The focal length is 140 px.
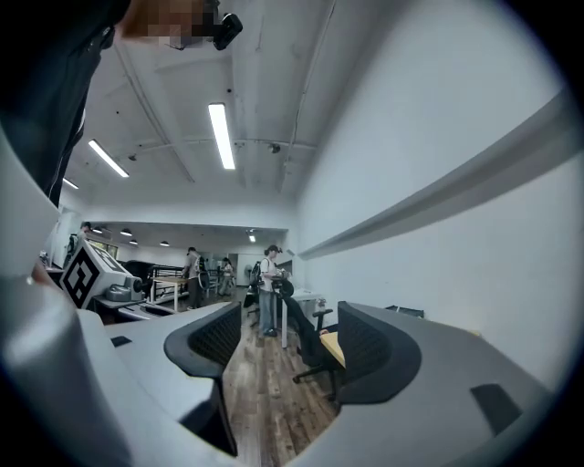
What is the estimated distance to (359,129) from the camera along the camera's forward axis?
1039 mm

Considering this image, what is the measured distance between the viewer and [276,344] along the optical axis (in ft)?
5.475

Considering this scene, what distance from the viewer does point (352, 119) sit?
1.109 m

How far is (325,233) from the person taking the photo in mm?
1729

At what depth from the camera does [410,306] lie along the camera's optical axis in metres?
0.689

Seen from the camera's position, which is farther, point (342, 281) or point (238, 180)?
point (238, 180)

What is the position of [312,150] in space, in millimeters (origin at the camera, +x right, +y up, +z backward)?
(360, 1463, -2166)

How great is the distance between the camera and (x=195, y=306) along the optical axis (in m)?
2.599

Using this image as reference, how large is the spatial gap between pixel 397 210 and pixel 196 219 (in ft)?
11.451

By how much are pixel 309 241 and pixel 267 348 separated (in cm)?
173.8

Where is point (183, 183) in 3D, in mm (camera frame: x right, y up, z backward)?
(-2726, 1280, -2863)

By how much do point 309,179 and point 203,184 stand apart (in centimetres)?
258.3

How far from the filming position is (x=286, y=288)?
1024 mm

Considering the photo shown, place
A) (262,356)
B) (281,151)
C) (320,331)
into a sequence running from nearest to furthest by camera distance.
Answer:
(320,331), (262,356), (281,151)

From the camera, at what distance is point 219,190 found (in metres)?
3.065

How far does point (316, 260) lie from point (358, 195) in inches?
58.09

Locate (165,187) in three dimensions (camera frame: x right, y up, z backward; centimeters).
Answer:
(-323.1, 120.4, -271.4)

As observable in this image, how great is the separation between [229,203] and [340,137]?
2.671m

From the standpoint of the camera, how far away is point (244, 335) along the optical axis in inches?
73.36

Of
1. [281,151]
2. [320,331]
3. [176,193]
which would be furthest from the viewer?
[176,193]

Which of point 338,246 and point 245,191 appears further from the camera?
point 245,191

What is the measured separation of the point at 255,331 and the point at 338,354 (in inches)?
82.44
